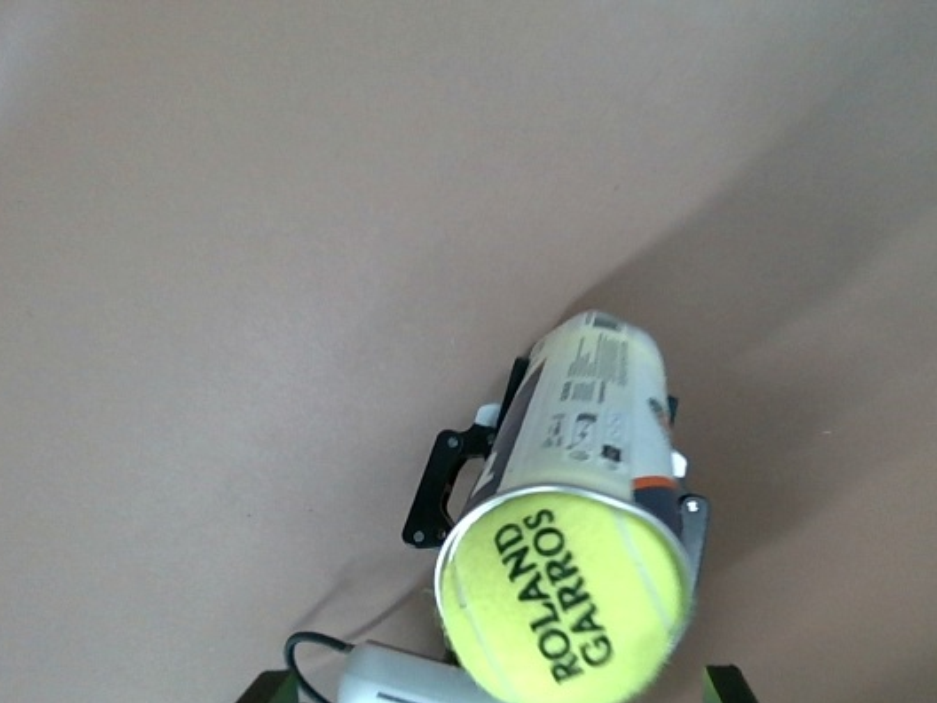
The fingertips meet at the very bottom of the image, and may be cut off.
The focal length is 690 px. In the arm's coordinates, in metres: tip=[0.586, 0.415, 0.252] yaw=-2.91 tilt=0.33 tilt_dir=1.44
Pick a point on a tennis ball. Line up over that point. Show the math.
Tennis ball: pixel (565, 593)
Where the gripper would land: (519, 600)
Error right in the image ≈ 0.013 m
Error up in the image ≈ 0.002 m
Image right, in the arm's axes = (cos(yaw), sin(yaw)) = (cos(-2.91), sin(-2.91)) = (-0.973, -0.230)
Image up, in the arm's axes = (-sin(yaw), cos(yaw)) = (0.230, -0.973)
Move = error right × image right + error up × image up = 0.013 × (-0.973, -0.230) + 0.002 × (0.230, -0.973) = (-0.012, -0.005) m
Target = tip + move = (0.586, 0.415) + (-0.012, -0.005) = (0.574, 0.410) m
Length of the move = √((-0.012)² + (-0.005)²) = 0.013 m
Lined up to begin with (within 0.02 m)? 0.013 < 0.02, so yes
